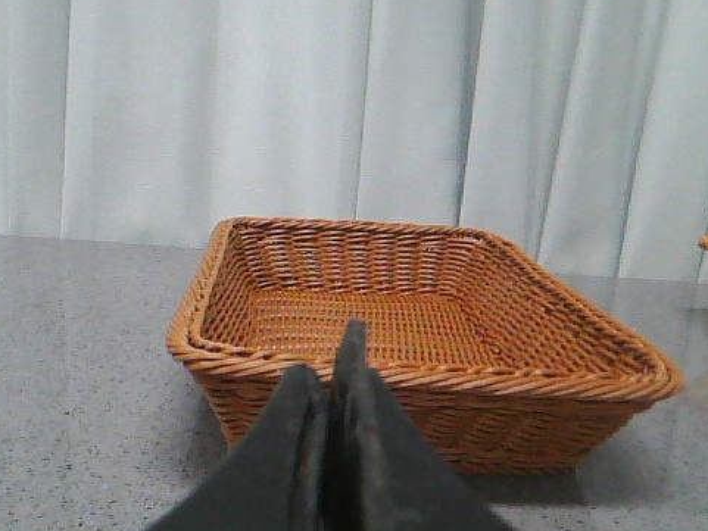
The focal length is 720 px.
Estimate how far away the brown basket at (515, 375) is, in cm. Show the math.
True size ≈ 24.1 cm
Opposite edges: (175, 315), (680, 376)
Size in the image = √((680 − 175)² + (376 − 315)²) = 509 px
Distance = focal length × true size / size in the image = 720 × 24.1 / 509 = 34.1 cm
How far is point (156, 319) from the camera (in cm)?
55.6
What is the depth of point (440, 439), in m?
0.336
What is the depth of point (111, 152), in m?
0.768
